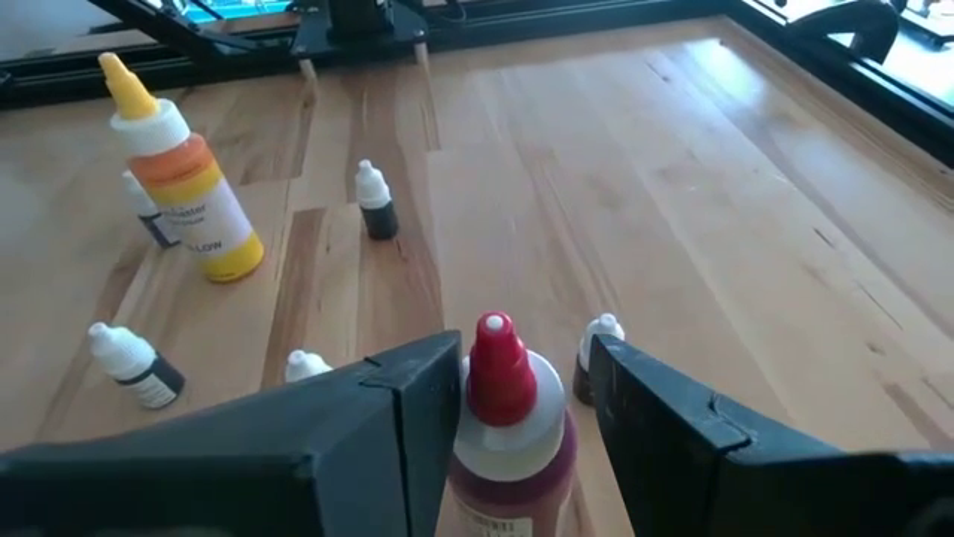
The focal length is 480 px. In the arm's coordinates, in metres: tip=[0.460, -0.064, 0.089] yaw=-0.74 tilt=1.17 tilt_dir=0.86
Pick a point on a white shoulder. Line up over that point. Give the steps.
White shoulder: pixel (555, 425)
Spot straight below the gripper: (532, 353)
Offset right in the picture ≈ 0.004 m
Offset up in the picture ≈ -0.016 m
Picture right, in the arm's axes = (cos(yaw), sin(yaw)) = (cos(-0.74), sin(-0.74)) = (0.738, -0.674)
Picture up, in the arm's axes = (-sin(yaw), cos(yaw)) = (0.674, 0.738)
Move = offset right · picture right + offset up · picture up = 0.004 · (0.738, -0.674) + (-0.016) · (0.674, 0.738) = (-0.008, -0.015) m
Target = tip + move = (0.460, -0.064) + (-0.008, -0.015) = (0.452, -0.079) m
Distance to move = √((-0.008)² + (-0.015)²) = 0.017 m
Lined up before moving (within 0.02 m)? 0.017 < 0.02, so yes
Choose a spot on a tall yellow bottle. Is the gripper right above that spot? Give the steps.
Tall yellow bottle: pixel (188, 194)
Spot straight below the gripper: (532, 353)
Offset right in the picture ≈ -0.157 m
Offset up in the picture ≈ 0.126 m
Picture right, in the arm's axes = (cos(yaw), sin(yaw)) = (cos(-0.74), sin(-0.74)) = (0.738, -0.674)
Picture up, in the arm's axes = (-sin(yaw), cos(yaw)) = (0.674, 0.738)
Move = offset right · picture right + offset up · picture up = -0.157 · (0.738, -0.674) + 0.126 · (0.674, 0.738) = (-0.031, 0.199) m
Target = tip + move = (0.460, -0.064) + (-0.031, 0.199) = (0.429, 0.135) m
Distance to move = √((-0.031)² + 0.199²) = 0.201 m
Lined up (within 0.02 m)? 0.201 ≥ 0.02, so no
